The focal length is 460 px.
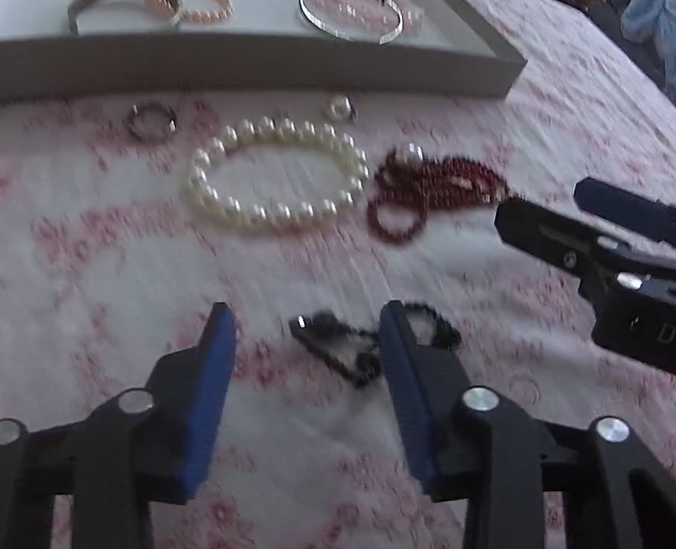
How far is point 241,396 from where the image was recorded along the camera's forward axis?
0.134m

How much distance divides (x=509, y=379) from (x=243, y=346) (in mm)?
103

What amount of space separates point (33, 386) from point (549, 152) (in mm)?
302

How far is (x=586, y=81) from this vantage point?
1.258 feet

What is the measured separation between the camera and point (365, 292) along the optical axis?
0.168m

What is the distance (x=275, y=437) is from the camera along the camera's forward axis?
0.131 meters

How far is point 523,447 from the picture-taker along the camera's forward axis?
0.068 meters

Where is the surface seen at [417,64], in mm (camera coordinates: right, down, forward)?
(45, -113, 226)

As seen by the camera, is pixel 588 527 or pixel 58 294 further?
pixel 58 294

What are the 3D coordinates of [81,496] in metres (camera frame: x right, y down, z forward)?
(-0.035, 0.033, 0.051)

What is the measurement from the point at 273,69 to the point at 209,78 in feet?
0.102

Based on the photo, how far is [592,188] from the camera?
200mm

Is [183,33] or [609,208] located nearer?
[183,33]

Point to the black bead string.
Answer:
[348,348]

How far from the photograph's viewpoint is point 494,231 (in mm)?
209

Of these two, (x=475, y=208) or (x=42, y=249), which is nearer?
(x=42, y=249)

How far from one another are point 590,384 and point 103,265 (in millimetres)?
204

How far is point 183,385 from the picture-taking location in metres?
0.079
